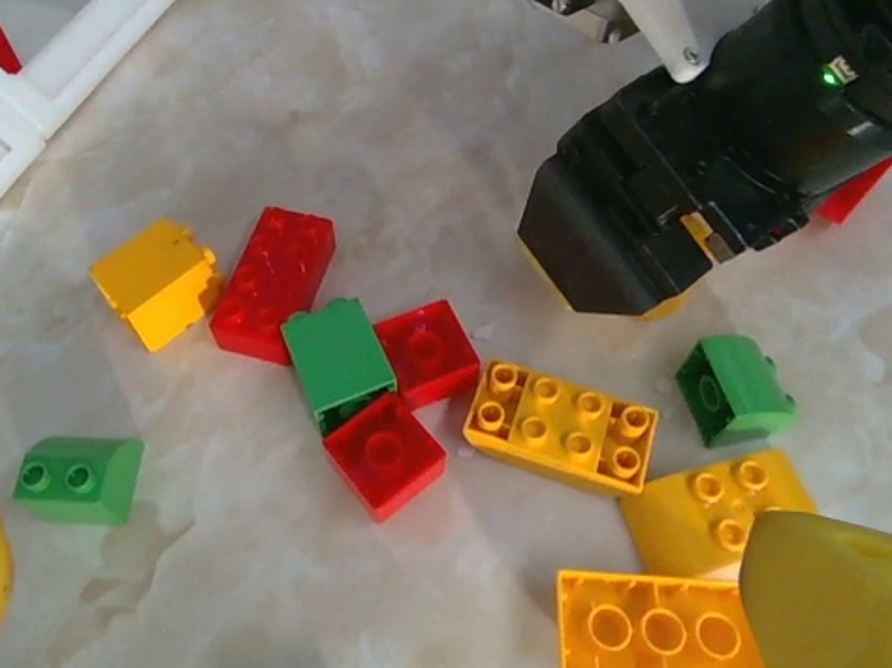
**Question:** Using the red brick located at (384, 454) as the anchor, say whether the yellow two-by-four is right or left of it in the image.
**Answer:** right

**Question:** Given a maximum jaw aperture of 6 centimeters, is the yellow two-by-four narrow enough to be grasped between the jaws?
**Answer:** yes

